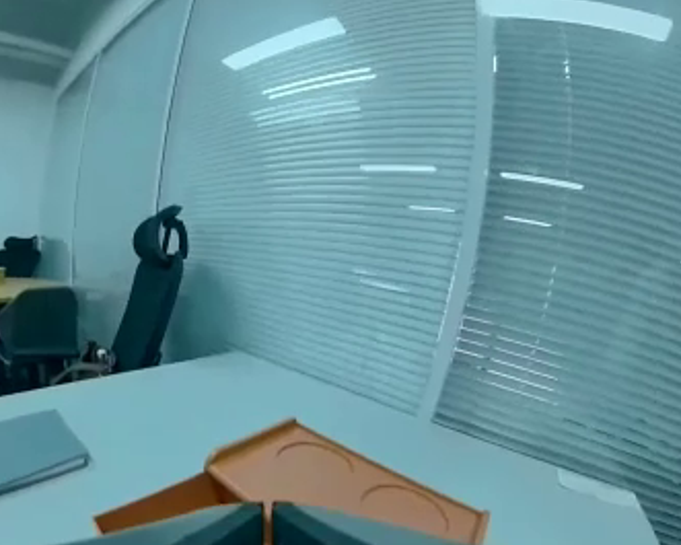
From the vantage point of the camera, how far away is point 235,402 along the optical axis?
0.53 metres

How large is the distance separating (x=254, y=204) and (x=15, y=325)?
3.898 feet

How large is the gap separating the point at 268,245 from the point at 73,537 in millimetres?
778

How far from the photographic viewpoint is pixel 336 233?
768 mm

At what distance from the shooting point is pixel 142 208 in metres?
1.17

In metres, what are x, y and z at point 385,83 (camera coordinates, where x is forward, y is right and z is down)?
(0.734, 0.119, -0.450)

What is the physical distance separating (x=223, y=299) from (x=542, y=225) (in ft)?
2.76

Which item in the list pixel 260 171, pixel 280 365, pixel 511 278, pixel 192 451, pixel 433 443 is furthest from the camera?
pixel 260 171

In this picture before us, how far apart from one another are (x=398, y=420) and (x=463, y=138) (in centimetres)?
59.4

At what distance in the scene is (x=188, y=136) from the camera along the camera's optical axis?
3.480 feet

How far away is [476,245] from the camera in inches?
24.20

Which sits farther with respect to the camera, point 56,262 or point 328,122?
point 56,262

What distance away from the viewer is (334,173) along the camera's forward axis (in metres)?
0.78

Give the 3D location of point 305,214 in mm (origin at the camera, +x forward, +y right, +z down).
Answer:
(812, -86, -149)

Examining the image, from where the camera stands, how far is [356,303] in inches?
28.80

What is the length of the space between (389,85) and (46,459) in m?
0.95

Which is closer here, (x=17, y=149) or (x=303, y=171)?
(x=303, y=171)

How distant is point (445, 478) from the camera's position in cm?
41.4

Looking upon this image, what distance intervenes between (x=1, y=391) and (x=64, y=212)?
4.356 ft

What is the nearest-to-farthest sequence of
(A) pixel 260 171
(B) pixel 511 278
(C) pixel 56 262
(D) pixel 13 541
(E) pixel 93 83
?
(D) pixel 13 541 < (B) pixel 511 278 < (A) pixel 260 171 < (E) pixel 93 83 < (C) pixel 56 262

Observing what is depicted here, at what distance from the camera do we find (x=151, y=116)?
118.9 cm

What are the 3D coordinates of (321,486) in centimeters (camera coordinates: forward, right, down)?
(25.3, -1.0, 20.2)

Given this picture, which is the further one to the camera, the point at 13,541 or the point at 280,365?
the point at 280,365
